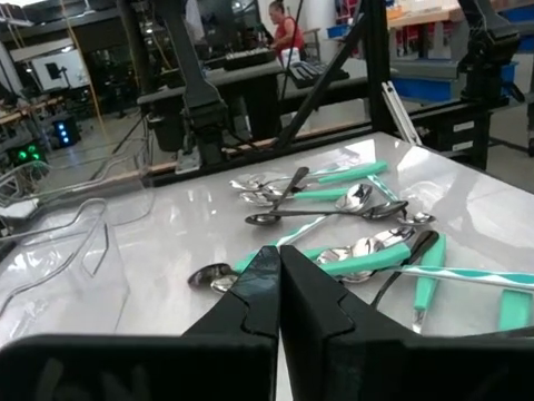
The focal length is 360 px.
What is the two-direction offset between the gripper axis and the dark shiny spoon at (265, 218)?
right by 1.6 centimetres, down by 12.7 centimetres
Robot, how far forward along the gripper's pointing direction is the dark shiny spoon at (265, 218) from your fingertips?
approximately 34.6 centimetres
